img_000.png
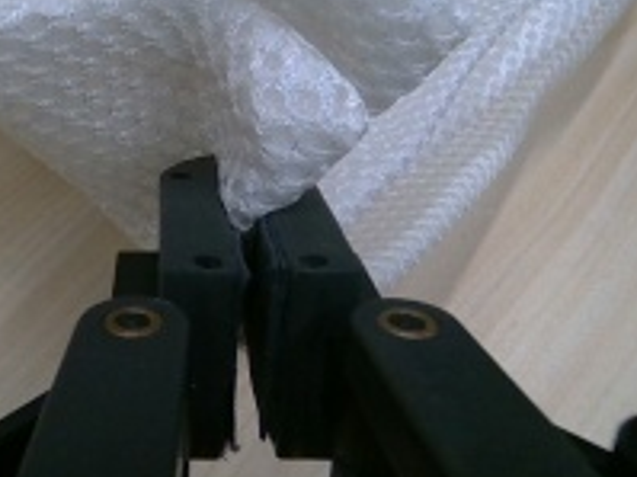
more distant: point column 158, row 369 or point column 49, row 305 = point column 49, row 305
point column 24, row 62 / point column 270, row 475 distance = 0.102 m
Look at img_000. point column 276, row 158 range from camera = 0.098 m
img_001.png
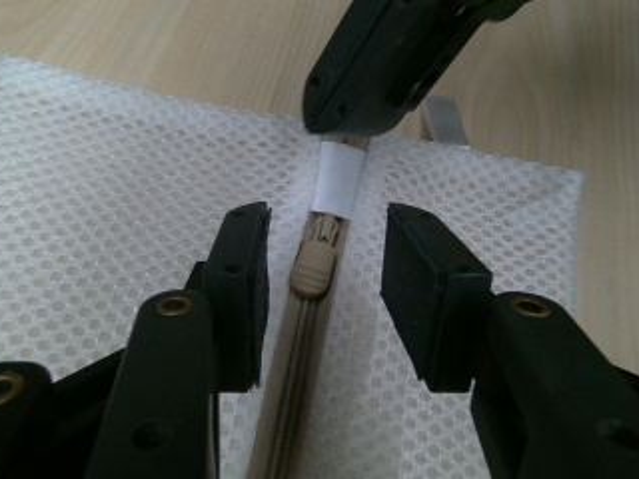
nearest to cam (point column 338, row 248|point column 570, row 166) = point column 338, row 248
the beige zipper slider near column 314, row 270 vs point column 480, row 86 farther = point column 480, row 86
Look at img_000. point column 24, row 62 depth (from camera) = 0.097 m
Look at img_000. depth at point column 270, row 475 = 0.153 m
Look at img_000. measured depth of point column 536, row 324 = 0.182 m
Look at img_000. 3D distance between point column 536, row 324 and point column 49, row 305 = 0.117 m
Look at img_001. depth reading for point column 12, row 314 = 0.112 m
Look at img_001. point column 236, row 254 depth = 0.079 m
